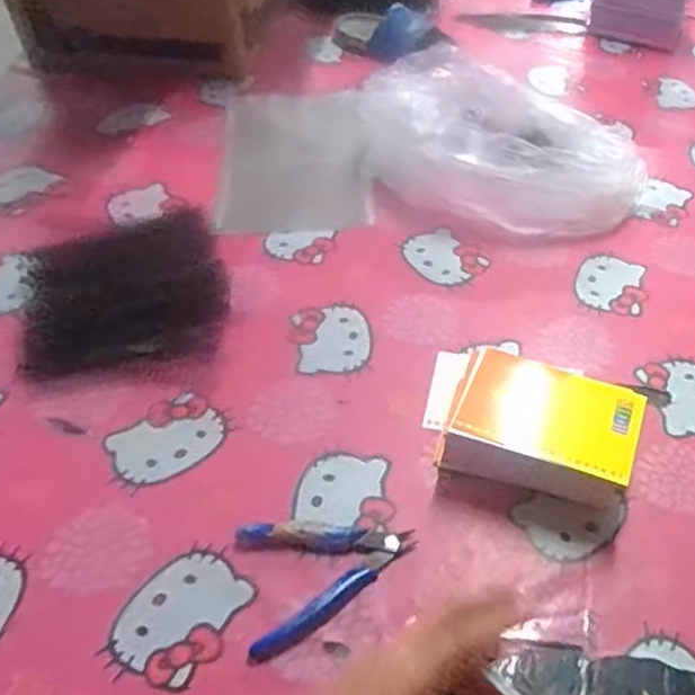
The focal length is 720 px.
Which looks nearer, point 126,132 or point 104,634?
point 104,634

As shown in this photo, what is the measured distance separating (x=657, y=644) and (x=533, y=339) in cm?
27.1

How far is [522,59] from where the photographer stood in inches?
37.49

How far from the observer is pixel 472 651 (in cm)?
42.2

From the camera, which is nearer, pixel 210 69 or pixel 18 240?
pixel 18 240

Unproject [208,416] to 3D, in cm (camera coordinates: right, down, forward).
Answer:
(-10.5, 5.0, 64.1)

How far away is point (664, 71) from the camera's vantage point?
945 mm

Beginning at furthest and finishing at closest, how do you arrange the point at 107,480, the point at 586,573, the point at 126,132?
the point at 126,132
the point at 107,480
the point at 586,573

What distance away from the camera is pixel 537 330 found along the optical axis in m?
0.666

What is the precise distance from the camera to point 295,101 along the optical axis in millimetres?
889

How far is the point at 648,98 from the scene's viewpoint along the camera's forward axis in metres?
0.901

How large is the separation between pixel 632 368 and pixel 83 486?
17.93 inches

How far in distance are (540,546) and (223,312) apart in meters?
0.352

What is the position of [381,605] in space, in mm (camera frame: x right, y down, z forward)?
(30, 173, 532)

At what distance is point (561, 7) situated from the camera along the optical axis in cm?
109.5

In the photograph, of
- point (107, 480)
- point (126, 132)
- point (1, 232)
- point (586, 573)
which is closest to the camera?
point (586, 573)

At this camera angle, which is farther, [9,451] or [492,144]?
[492,144]

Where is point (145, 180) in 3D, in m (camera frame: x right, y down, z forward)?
(-0.218, -0.194, 0.858)

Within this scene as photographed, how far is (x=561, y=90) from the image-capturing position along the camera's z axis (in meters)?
0.919

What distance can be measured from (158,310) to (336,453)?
0.745ft

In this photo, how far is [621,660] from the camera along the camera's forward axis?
488 mm

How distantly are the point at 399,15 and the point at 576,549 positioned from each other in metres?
0.728

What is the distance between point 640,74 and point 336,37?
0.444 meters
